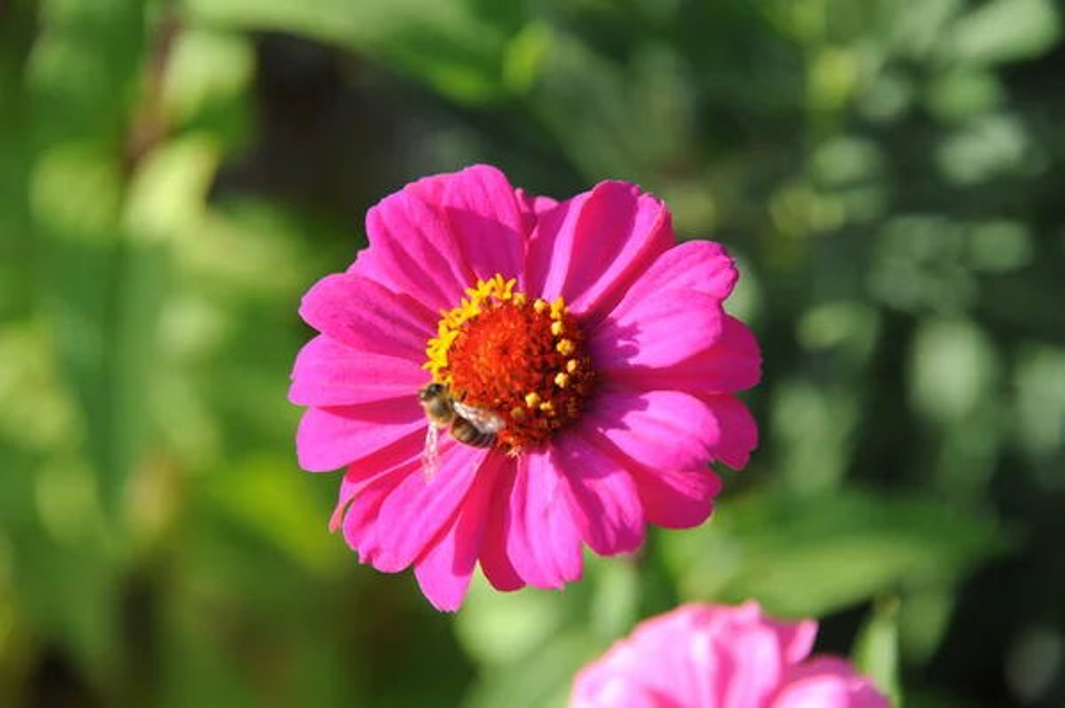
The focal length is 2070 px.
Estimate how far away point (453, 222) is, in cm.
31.8
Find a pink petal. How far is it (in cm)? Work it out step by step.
Position in the image: (458, 545)
Endpoints: (433, 605), (497, 455)
Apparent size = √((497 - 433)² + (605 - 455)²) = 163 px
True size ≈ 2.4 cm
Depth = focal length · true size / apparent size = 2070 · 2.4 / 163 = 30.5 cm
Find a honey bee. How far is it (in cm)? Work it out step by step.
Position in the image: (453, 423)
Endpoints: (426, 416), (501, 428)
Apparent size = √((501 - 426)² + (428 - 416)²) = 76 px
True size ≈ 1.1 cm
Depth = focal length · true size / apparent size = 2070 · 1.1 / 76 = 30.0 cm
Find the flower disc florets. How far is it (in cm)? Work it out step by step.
Position in the image: (513, 361)
Endpoints: (457, 307), (575, 419)
Apparent size = √((575 - 457)² + (419 - 307)²) = 163 px
True size ≈ 2.5 cm
Depth = focal length · true size / apparent size = 2070 · 2.5 / 163 = 31.7 cm
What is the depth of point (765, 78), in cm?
47.2
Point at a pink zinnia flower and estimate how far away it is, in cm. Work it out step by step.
Position in the image: (528, 361)
Endpoints: (297, 435), (748, 332)
Apparent size = √((748 - 297)² + (435 - 332)²) = 463 px
True size ≈ 7.0 cm
Depth = focal length · true size / apparent size = 2070 · 7.0 / 463 = 31.3 cm
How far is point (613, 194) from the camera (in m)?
0.31
